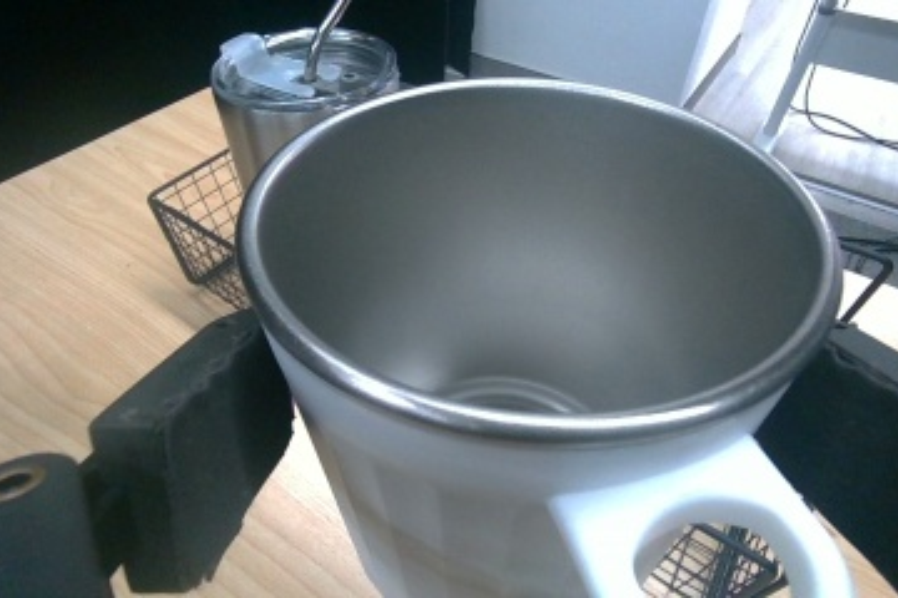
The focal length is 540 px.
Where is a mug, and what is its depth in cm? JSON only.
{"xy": [542, 270], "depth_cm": 12.7}
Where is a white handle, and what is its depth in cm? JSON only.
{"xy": [622, 522], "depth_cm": 5.4}
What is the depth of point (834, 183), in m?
1.570
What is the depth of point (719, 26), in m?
1.718
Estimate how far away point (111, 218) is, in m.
0.431
